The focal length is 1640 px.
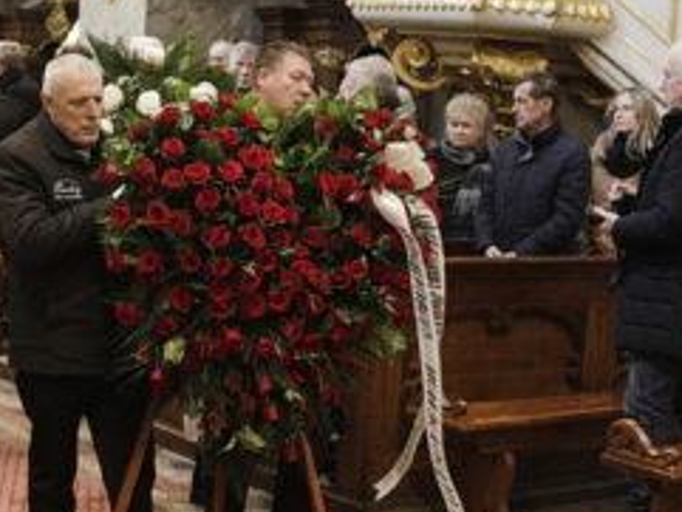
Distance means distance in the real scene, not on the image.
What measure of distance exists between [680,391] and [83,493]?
2.29m

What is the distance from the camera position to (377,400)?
5.87 m

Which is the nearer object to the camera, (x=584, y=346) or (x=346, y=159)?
(x=346, y=159)

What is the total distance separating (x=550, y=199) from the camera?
6.24 m

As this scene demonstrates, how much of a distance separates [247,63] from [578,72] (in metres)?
1.70

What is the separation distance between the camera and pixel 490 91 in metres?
7.91

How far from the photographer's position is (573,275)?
6.31 meters

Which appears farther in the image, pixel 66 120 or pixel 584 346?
pixel 584 346

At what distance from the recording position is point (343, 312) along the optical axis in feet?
15.1

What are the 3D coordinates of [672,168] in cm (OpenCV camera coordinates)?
(103, -27, 508)

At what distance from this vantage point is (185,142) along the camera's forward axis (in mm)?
4516

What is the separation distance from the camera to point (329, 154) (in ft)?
15.1

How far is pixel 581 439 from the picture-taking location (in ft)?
19.9

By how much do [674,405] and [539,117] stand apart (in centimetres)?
122

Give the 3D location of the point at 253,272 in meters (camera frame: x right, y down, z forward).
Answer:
(-0.24, 0.05, 4.44)

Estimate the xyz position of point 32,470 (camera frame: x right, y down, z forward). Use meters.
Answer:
(-0.88, 0.61, 4.68)

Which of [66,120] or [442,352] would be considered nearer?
[66,120]

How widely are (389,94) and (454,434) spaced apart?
1.24 meters

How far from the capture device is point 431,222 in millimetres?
4690

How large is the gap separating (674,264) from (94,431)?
1.89 m

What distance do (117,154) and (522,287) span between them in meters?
2.18
